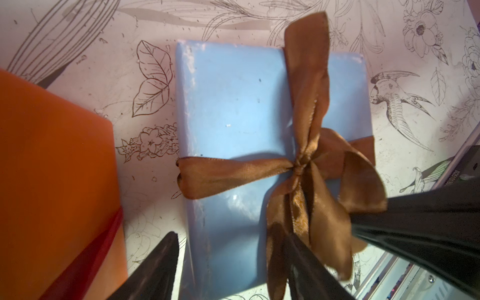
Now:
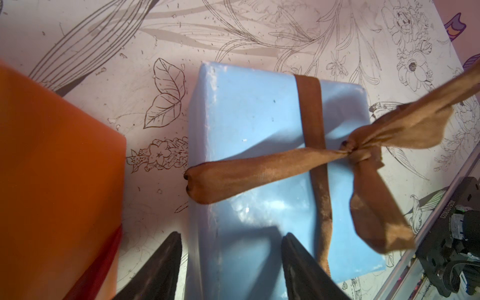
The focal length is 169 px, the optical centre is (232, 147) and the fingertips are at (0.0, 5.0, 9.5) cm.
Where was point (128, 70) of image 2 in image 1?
[110, 56]
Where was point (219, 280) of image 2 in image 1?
[208, 266]
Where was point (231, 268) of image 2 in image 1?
[220, 254]
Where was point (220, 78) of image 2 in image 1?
[198, 58]
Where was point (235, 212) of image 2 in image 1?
[222, 200]
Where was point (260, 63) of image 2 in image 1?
[251, 38]
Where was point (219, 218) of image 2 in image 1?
[205, 207]
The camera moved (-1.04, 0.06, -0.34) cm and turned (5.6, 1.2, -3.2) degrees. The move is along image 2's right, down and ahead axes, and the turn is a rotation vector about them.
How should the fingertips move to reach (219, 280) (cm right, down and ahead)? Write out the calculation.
Match in image 1: (208, 266)
Lens distortion: small
With the camera's turn undone = (208, 266) rotated by (-5.6, -1.2, 3.2) degrees = (195, 291)
Disparity in x = 195 - 219 = -24 px
Pixels from centre = 195 - 232 = -37 px
Depth = (focal length · move right - pixels from centre · move ahead) / disparity = (169 · (-1.04) - (-37) · (-0.34)) / (-24) = (-175.76 - 12.58) / (-24) = -188.34 / (-24) = 7.8 cm
Right of the camera ≈ -0.6 cm
Down from the camera ≈ 5.7 cm
From the fingertips = (right, down, depth) - fingertips = (-0.6, 5.7, 7.8) - (0.0, 5.0, 9.5) = (-0.6, 0.7, -1.7) cm
Between the fingers? yes
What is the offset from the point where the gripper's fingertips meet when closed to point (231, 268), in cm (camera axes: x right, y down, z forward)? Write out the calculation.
Match in image 1: (220, 254)
Lens distortion: small
With the camera's turn undone = (220, 254) rotated by (-5.6, -1.2, 3.2) degrees = (209, 278)
Disparity in x = 209 - 231 = -22 px
Pixels from centre = 209 - 232 = -23 px
Depth = (focal length · move right - pixels from centre · move ahead) / disparity = (169 · (-1.04) - (-23) · (-0.34)) / (-22) = (-175.76 - 7.82) / (-22) = -183.58 / (-22) = 8.3 cm
Right of the camera ≈ -0.1 cm
Down from the camera ≈ 5.6 cm
From the fingertips = (right, down, depth) - fingertips = (-0.1, 5.6, 8.3) - (0.0, 5.0, 9.5) = (-0.1, 0.6, -1.2) cm
Between the fingers? yes
